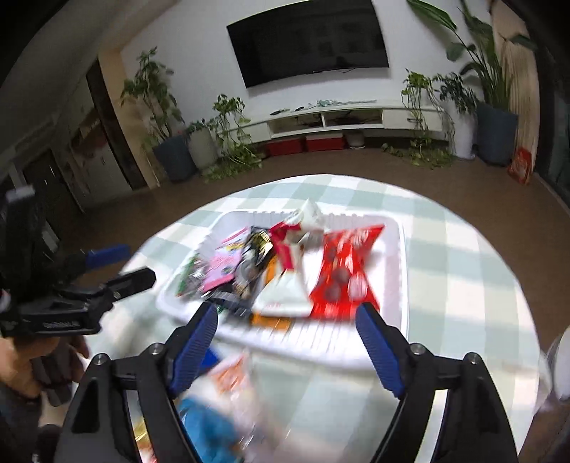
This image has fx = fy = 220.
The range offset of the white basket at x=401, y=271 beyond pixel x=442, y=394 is 7.8 cm.
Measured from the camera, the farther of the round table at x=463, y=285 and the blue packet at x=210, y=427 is the round table.
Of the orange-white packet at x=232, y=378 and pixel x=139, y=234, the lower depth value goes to the orange-white packet at x=232, y=378.
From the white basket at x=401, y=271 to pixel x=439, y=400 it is 13.3 cm.
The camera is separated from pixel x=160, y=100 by 166.8 cm.
